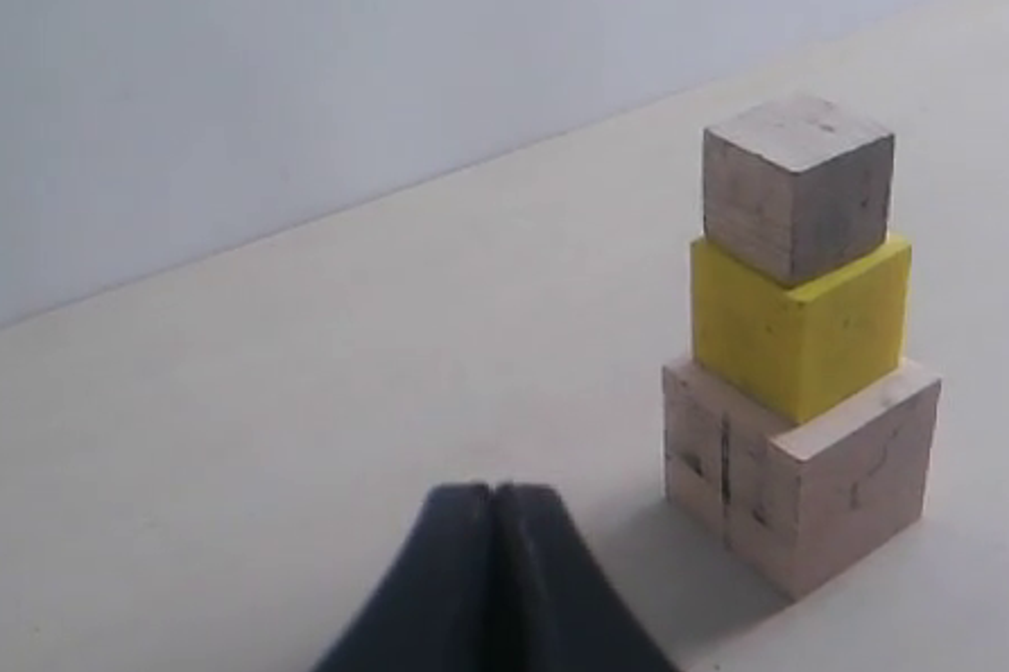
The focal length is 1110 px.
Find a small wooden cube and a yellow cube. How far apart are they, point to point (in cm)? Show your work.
Small wooden cube: pixel (795, 173), depth ≈ 38.6 cm
Yellow cube: pixel (804, 345), depth ≈ 41.7 cm
Difference in the image plane ≈ 6.3 cm
Depth difference = 41.7 - 38.6 = 3.1 cm
Distance = √(difference in the image plane² + depth difference²) = √(6.3² + 3.1²) = 7.0 cm
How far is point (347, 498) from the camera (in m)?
0.541
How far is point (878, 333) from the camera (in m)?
0.443
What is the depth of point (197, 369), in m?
0.640
